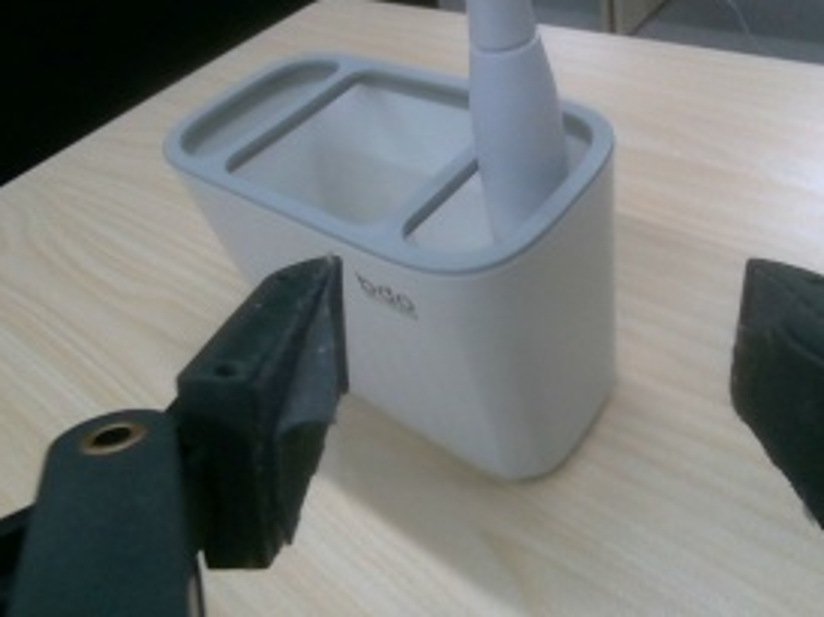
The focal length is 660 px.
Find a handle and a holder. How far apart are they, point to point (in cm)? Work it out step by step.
Handle: pixel (506, 76), depth ≈ 15.1 cm
Holder: pixel (476, 317), depth ≈ 16.6 cm
Offset across the image ≈ 5.7 cm
Depth offset = 16.6 − 15.1 = 1.5 cm
Total distance = √(offset across the image² + depth offset²) = √(5.7² + 1.5²) = 5.9 cm
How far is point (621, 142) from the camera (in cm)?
37.1
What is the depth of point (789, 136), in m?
0.350
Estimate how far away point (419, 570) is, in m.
0.218
